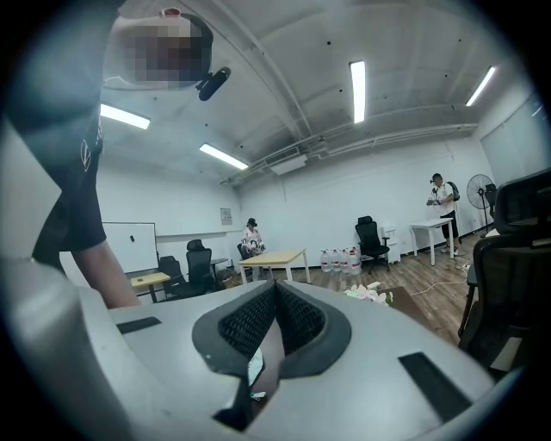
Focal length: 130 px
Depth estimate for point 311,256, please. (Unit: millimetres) 3451 millimetres
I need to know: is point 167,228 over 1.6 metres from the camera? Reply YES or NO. YES
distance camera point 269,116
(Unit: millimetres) 2385 millimetres
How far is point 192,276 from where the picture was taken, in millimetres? 2016 millimetres
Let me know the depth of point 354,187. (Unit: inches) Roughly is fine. 116 inches
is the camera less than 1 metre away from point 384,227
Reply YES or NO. NO
